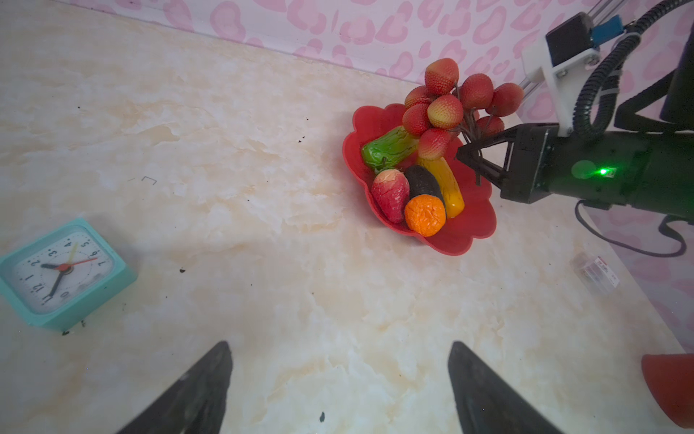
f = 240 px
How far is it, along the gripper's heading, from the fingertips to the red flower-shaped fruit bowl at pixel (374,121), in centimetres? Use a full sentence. Depth-wise, along the approach, the red flower-shaped fruit bowl at pixel (374,121) lies in front of the fingers by 34.7 centimetres.
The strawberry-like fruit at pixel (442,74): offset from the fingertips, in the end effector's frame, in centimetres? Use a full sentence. In the gripper's frame, the offset from the fingertips to the strawberry-like fruit at pixel (442,74) is 12.4 centimetres to the right, 9.9 centimetres up and 25.7 centimetres forward.
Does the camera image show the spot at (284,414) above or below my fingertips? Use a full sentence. In the camera image, the spot at (284,414) is below the fingertips.
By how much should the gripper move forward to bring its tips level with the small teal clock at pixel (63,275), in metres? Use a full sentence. The along-axis distance from the fingertips to the small teal clock at pixel (63,275) works out to 0.088 metres.
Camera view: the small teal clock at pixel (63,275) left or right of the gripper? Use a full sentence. To bring the tool in line with the small teal clock at pixel (63,275), nudge it left.
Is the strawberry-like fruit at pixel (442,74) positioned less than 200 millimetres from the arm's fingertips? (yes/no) No
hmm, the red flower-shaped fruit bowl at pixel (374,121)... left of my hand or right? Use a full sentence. Compared with the jaws, the red flower-shaped fruit bowl at pixel (374,121) is off to the right.
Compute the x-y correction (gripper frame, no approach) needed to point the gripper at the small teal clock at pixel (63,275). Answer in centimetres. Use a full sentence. Aligning the claw with the small teal clock at pixel (63,275) in the gripper frame takes 20.9 centimetres to the left and 3.3 centimetres down.
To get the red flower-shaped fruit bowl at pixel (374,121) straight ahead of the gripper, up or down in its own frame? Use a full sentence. To aim directly at the red flower-shaped fruit bowl at pixel (374,121), the end effector must shift, in its own frame, up.
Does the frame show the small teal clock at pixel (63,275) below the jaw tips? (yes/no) No.
